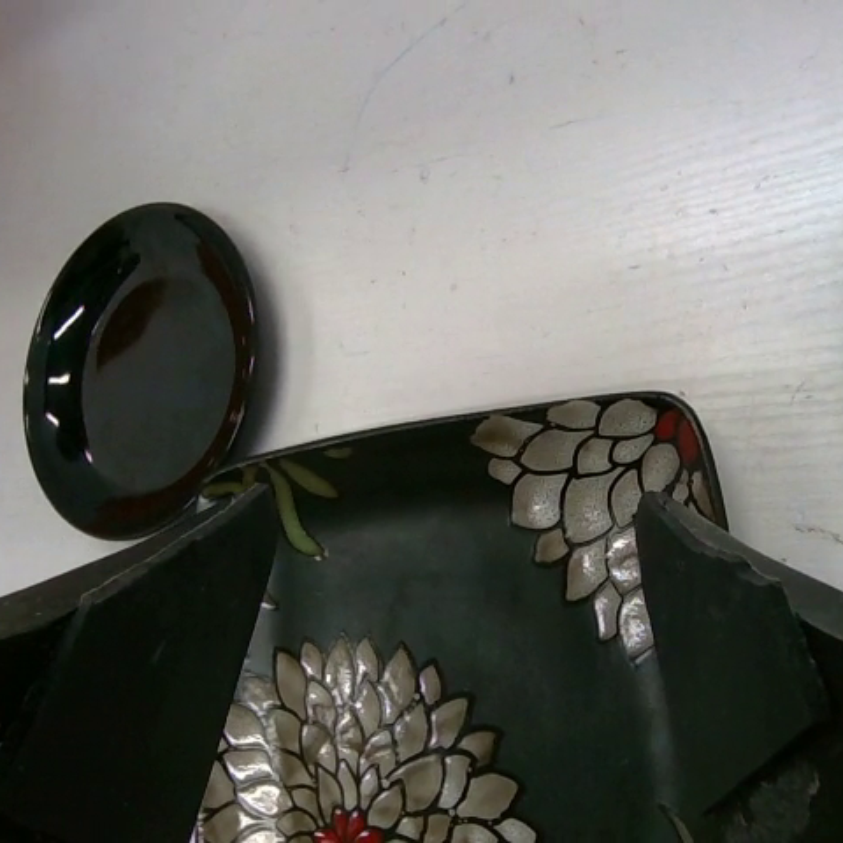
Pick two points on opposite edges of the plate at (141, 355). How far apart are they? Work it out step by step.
Real size: about 14.7 cm
Opposite edges: (102, 535), (175, 206)
Apparent size = sqrt((175 - 102)^2 + (535 - 206)^2) = 337 px
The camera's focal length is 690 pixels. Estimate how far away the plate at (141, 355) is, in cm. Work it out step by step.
Depth = focal length * real size / apparent size = 690 * 14.7 / 337 = 30.1 cm
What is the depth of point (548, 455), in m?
0.208
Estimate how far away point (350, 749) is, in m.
0.238
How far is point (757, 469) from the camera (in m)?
0.199
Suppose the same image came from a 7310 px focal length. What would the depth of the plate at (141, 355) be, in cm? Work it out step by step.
Depth = focal length * real size / apparent size = 7310 * 14.7 / 337 = 318.9 cm
